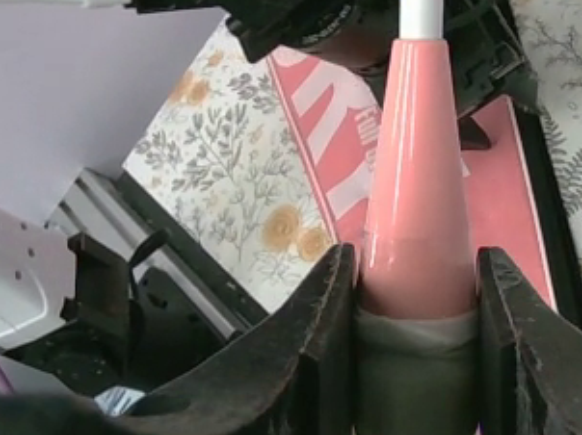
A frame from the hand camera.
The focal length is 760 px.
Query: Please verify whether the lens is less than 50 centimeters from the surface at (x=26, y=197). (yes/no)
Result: No.
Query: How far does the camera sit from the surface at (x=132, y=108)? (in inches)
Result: Around 33.4 inches.
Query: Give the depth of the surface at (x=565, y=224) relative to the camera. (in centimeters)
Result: Around 43.8 centimeters.
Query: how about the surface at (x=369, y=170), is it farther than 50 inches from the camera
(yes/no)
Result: No.
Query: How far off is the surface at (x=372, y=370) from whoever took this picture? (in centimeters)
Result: Around 12.4 centimeters.
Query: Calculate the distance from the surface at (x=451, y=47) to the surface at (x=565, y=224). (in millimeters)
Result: Around 133 millimeters.
